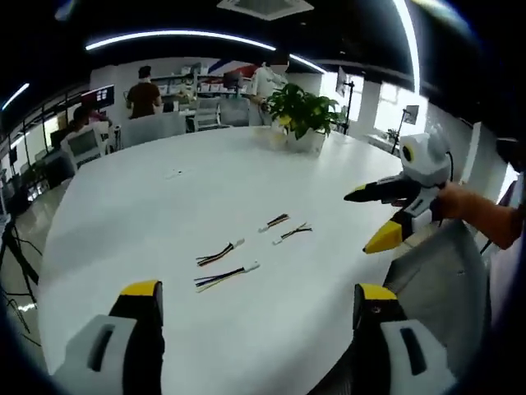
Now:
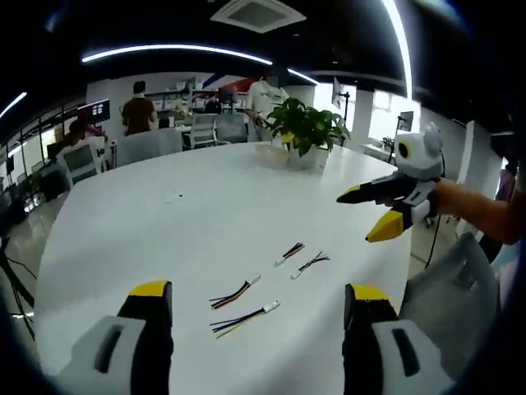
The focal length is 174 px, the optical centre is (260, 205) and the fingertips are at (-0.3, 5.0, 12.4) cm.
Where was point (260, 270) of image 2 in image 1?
[244, 235]
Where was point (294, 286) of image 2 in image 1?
[275, 251]
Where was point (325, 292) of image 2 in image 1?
[305, 259]
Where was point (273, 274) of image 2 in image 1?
[256, 239]
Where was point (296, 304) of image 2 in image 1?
[275, 266]
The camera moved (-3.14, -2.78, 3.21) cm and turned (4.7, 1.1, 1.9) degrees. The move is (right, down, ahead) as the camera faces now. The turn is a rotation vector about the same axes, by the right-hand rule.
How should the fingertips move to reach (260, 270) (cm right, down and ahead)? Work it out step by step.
In image 1: (244, 235)
Lens distortion: too large to triangulate
Estimated depth ≈ 27.9 cm
Right of the camera ≈ 0.0 cm
Down from the camera ≈ 11.0 cm
From the fingertips = (right, down, depth) - fingertips = (0.0, 11.0, 27.9) - (-0.3, 5.0, 12.4) = (0.3, 6.0, 15.5) cm
Between the fingers? no
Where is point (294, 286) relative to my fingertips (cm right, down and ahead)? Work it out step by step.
In image 1: (275, 251)
Lens distortion: too large to triangulate
Estimated depth ≈ 25.3 cm
Right of the camera ≈ 5.4 cm
Down from the camera ≈ 13.0 cm
From the fingertips = (right, down, depth) - fingertips = (5.4, 13.0, 25.3) - (-0.3, 5.0, 12.4) = (5.7, 8.0, 12.9) cm
Between the fingers? no
